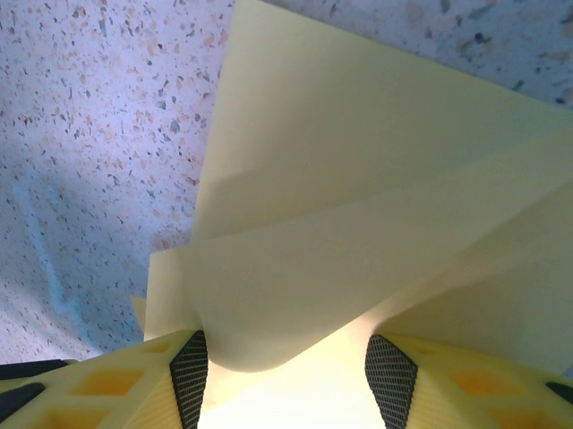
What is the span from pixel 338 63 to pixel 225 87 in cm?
3.0

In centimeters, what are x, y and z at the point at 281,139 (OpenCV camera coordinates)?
(-0.1, -1.8, 8.2)

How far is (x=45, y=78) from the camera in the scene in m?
0.121

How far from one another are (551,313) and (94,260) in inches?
6.03

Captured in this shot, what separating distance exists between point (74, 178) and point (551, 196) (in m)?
0.147

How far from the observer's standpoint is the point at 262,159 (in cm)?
8.7

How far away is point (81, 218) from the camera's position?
139 millimetres

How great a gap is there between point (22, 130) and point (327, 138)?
132 mm

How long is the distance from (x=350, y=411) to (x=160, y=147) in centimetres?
9.7

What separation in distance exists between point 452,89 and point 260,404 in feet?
0.365

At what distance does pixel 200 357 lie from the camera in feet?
0.292

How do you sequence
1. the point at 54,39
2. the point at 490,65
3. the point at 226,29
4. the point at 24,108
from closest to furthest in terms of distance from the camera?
1. the point at 490,65
2. the point at 226,29
3. the point at 54,39
4. the point at 24,108

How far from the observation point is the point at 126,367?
7.0 cm

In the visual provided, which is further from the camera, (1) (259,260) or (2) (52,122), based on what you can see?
(2) (52,122)

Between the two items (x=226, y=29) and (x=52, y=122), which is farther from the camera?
(x=52, y=122)

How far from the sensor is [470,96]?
0.204ft

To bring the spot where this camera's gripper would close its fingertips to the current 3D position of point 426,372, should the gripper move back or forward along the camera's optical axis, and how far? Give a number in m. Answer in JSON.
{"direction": "back", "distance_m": 0.027}

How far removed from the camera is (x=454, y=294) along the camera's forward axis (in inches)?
2.97

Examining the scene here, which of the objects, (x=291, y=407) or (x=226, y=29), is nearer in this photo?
(x=226, y=29)

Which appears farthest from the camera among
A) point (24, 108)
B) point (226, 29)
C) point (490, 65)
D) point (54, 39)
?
point (24, 108)

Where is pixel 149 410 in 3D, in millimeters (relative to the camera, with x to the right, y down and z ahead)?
(-24, 33, 59)

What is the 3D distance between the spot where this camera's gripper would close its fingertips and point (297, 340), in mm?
6

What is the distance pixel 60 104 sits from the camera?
12.1 centimetres

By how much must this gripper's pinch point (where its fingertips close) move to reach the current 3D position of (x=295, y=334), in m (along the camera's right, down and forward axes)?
(0.001, -0.002, 0.005)

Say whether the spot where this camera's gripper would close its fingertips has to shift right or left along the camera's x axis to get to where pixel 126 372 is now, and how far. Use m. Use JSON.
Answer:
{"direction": "left", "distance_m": 0.033}

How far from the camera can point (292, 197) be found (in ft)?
0.281

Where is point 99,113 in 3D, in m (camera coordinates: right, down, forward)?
(-0.061, -0.034, 0.113)
